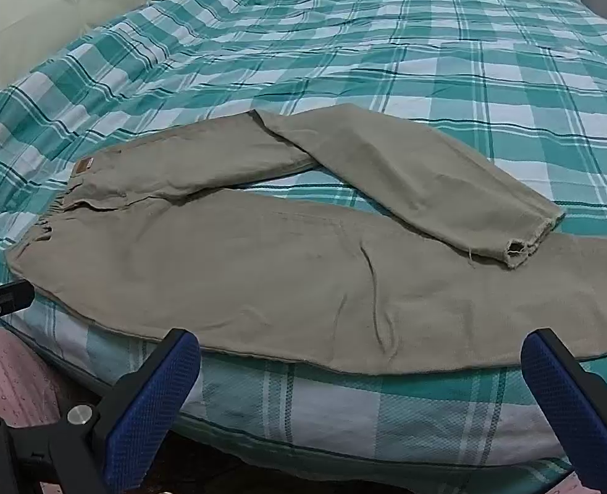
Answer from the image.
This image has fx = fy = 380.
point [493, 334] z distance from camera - 28 cm.
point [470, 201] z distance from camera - 40 cm.
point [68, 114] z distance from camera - 80 cm.
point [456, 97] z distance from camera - 58 cm.
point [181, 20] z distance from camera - 112 cm.
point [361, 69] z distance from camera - 70 cm.
